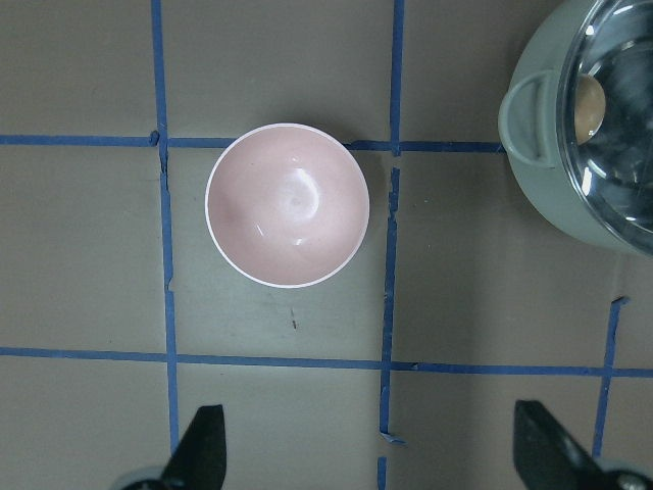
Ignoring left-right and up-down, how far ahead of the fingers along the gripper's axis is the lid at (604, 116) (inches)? 11.2 inches
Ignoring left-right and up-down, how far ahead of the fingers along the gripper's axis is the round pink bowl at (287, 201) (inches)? 13.2 inches
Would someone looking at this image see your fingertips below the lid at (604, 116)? Yes
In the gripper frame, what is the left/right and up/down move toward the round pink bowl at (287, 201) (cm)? 5.8 centimeters left, then 6.6 centimeters up
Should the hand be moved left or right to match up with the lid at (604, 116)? Right
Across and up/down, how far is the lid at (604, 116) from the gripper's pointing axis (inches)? 9.2 inches right, then 5.6 inches up
